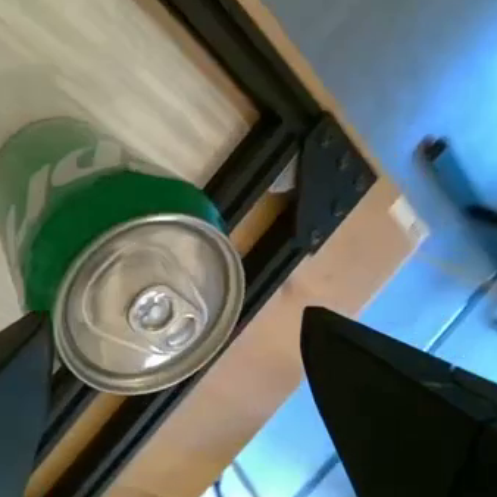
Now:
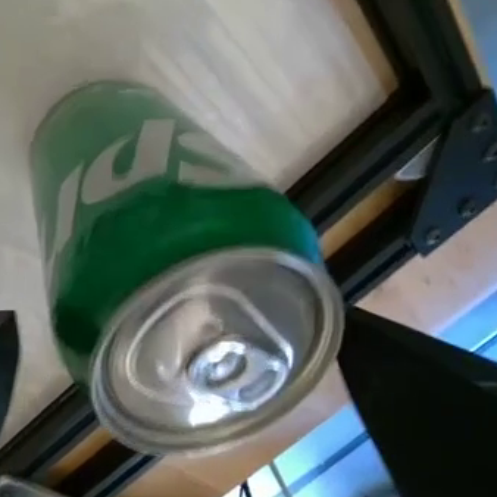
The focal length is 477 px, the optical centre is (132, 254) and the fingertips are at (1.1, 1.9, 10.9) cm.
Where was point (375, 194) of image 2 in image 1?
[259, 206]
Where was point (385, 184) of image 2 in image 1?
[264, 197]
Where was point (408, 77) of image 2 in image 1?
[262, 108]
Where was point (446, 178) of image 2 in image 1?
[312, 186]
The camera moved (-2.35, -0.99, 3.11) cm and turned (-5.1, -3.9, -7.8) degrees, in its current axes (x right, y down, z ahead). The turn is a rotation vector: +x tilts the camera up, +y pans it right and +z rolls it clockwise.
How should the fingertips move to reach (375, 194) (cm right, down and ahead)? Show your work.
Match in image 1: (259, 206)
Lens distortion: small
Without the rotation = (259, 206) rotated by (5.1, 3.9, 7.8) degrees = (305, 182)
Parallax in x = 305 − 375 = -70 px
Pixels from centre = 305 − 132 = 173 px
Depth = (focal length × move right − pixels from centre × move ahead) / parallax = (477 × (-2.35) − 173 × 3.11) / (-70) = (-1120.95 − 538.03) / (-70) = -1658.98 / (-70) = 23.7 cm
Right of the camera = (x − centre x) × depth / focal length = (375 − 132) × 23.7 / 477 = 12.1 cm
Down from the camera = (y − centre y) × depth / focal length = (194 − 254) × 23.7 / 477 = -3.0 cm
Offset = (right, down, depth) − fingertips = (12.1, -3.0, 23.7) − (1.1, 1.9, 10.9) = (11.0, -4.9, 12.8) cm
Is that point where the fingertips would close? no
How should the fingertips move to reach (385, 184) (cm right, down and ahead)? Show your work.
Match in image 1: (264, 197)
Lens distortion: small
Without the rotation = (264, 197) rotated by (5.1, 3.9, 7.8) degrees = (311, 173)
Parallax in x = 311 − 385 = -74 px
Pixels from centre = 311 − 132 = 179 px
Depth = (focal length × move right − pixels from centre × move ahead) / parallax = (477 × (-2.35) − 179 × 3.11) / (-74) = (-1120.95 − 556.69) / (-74) = -1677.64 / (-74) = 22.7 cm
Right of the camera ≈ 12.2 cm
Down from the camera ≈ -3.3 cm
Offset = (right, down, depth) − fingertips = (12.2, -3.3, 22.7) − (1.1, 1.9, 10.9) = (11.1, -5.2, 11.8) cm
Is that point where the fingertips would close? no
